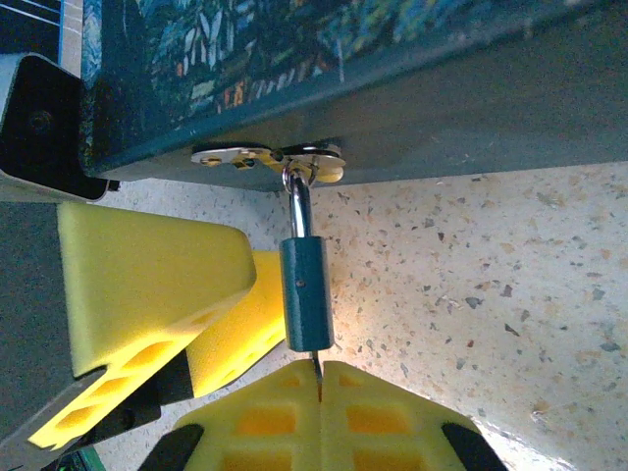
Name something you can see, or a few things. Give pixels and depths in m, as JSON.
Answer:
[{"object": "key", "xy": [316, 368], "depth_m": 0.086}]

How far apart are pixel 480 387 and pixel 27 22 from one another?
2.488 feet

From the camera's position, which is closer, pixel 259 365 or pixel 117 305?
pixel 117 305

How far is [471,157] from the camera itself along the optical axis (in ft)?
0.28

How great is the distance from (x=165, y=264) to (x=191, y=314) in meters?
0.01

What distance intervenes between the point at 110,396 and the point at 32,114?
0.10 metres

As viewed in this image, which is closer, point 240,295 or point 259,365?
point 240,295

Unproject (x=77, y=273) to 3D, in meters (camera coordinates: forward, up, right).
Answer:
(0.070, -0.006, -0.044)

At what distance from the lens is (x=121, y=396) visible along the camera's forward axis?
8.8 centimetres

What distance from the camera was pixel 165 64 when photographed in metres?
0.08

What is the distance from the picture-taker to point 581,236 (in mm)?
89

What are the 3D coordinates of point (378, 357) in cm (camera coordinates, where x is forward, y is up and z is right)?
(13.0, -4.0, 2.1)

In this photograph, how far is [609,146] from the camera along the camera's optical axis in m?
0.07

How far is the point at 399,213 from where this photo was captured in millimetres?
126

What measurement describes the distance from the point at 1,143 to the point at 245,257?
0.10 m

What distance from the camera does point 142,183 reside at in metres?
0.29

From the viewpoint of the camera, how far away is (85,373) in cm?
6.9

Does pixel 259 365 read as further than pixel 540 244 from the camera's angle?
Yes
